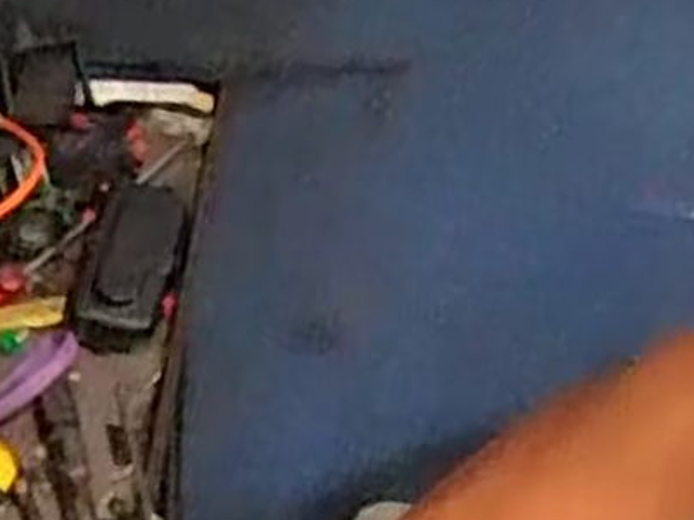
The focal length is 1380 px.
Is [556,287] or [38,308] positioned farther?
[556,287]

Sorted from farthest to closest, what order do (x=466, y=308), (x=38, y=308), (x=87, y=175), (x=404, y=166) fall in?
1. (x=466, y=308)
2. (x=404, y=166)
3. (x=87, y=175)
4. (x=38, y=308)

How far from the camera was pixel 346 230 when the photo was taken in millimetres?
993

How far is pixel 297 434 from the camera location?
3.780 ft

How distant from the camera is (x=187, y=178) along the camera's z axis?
0.816 meters

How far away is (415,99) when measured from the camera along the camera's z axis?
2.902 ft

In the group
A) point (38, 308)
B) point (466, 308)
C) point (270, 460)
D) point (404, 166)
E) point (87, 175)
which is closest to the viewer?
point (38, 308)

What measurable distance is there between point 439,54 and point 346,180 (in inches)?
5.33

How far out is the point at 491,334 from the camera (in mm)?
1074

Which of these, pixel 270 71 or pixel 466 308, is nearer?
pixel 270 71

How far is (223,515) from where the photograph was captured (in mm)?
1208

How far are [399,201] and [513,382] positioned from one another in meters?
0.221

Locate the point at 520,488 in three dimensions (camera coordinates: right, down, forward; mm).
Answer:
(51, 68, 415)

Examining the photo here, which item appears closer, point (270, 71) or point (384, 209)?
point (270, 71)

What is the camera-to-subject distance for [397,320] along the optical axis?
3.492ft

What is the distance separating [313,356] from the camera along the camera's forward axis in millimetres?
1095

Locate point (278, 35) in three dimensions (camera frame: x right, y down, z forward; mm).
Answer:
(-42, -133, 843)

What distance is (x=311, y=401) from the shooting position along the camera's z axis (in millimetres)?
1128

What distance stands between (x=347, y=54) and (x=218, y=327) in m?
0.301

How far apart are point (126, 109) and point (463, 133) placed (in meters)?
0.217

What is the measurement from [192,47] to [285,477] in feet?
1.479

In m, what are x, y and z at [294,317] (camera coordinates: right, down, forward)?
(-0.040, 0.044, 1.064)

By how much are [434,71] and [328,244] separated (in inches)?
7.33
